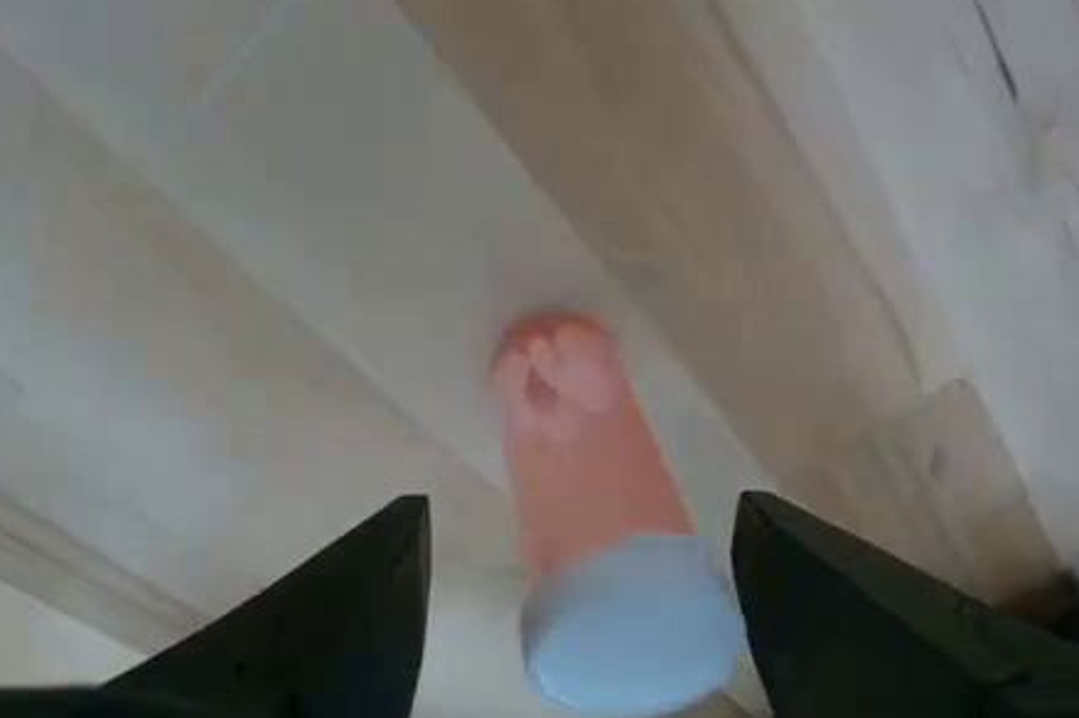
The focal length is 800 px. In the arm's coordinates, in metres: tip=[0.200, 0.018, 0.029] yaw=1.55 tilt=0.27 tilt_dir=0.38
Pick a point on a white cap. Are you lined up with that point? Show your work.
White cap: at (630, 628)
Going straight down, the gripper lands at: (586, 528)
Gap right in the picture ~ 0.002 m
Gap up in the picture ~ 0.004 m
Picture right, in the arm's axes = (cos(yaw), sin(yaw)) = (cos(1.55), sin(1.55)) = (0.021, 1.000)
Picture up, in the arm's axes = (-sin(yaw), cos(yaw)) = (-1.000, 0.021)
Move = gap right * picture right + gap up * picture up = 0.002 * (0.021, 1.000) + 0.004 * (-1.000, 0.021) = (-0.004, 0.002) m
New position = tip + move = (0.200, 0.018) + (-0.004, 0.002) = (0.196, 0.020) m
Length of the move = sqrt((-0.004)**2 + 0.002**2) = 0.004 m
Lined up (within 0.02 m)? 0.004 < 0.02, so yes
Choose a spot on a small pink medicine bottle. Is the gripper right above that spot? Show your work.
Small pink medicine bottle: at (571, 461)
Going straight down, the gripper lands at: (586, 528)
Gap right in the picture ~ 0.000 m
Gap up in the picture ~ 0.005 m
Picture right, in the arm's axes = (cos(yaw), sin(yaw)) = (cos(1.55), sin(1.55)) = (0.021, 1.000)
Picture up, in the arm's axes = (-sin(yaw), cos(yaw)) = (-1.000, 0.021)
Move = gap right * picture right + gap up * picture up = 0.000 * (0.021, 1.000) + 0.005 * (-1.000, 0.021) = (-0.005, 0.000) m
New position = tip + move = (0.200, 0.018) + (-0.005, 0.000) = (0.195, 0.018) m
Length of the move = sqrt((-0.005)**2 + 0.000**2) = 0.005 m
Lined up (within 0.02 m)? 0.005 < 0.02, so yes
